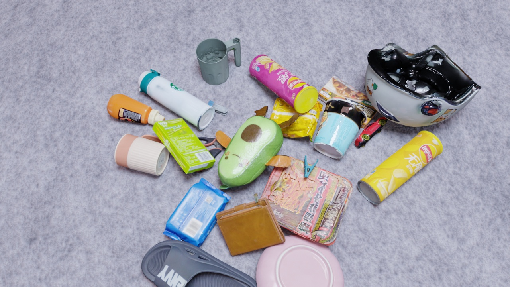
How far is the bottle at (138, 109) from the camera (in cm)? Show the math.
Edges: (110, 97), (164, 120)
Actual span across the view ≈ 15.5 cm
Span in pixels = √((164 - 110)² + (120 - 97)²) = 59 px
Focal length ≈ 370 px
Distance = focal length · actual span / span in pixels = 370 · 15.5 / 59 = 97.2 cm
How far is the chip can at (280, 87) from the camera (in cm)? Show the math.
Edges: (254, 58), (313, 106)
Actual span across the view ≈ 19.8 cm
Span in pixels = √((313 - 254)² + (106 - 58)²) = 76 px
Distance = focal length · actual span / span in pixels = 370 · 19.8 / 76 = 96.4 cm
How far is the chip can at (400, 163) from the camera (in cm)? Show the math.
Edges: (363, 196), (437, 137)
Actual span across the view ≈ 22.5 cm
Span in pixels = √((437 - 363)² + (196 - 137)²) = 95 px
Distance = focal length · actual span / span in pixels = 370 · 22.5 / 95 = 87.6 cm
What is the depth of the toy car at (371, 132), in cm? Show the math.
Edges: (355, 145), (385, 117)
Actual span across the view ≈ 10.5 cm
Span in pixels = √((385 - 355)² + (145 - 117)²) = 41 px
Distance = focal length · actual span / span in pixels = 370 · 10.5 / 41 = 94.8 cm
